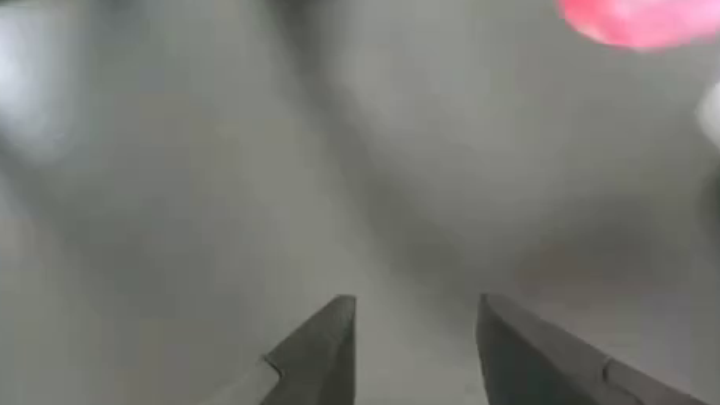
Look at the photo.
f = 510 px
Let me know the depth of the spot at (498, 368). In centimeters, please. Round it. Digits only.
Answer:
9
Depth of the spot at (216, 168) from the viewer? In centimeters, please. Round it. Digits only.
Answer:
31
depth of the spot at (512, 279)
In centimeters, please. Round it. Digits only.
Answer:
25
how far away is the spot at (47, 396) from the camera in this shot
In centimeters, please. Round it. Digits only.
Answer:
25
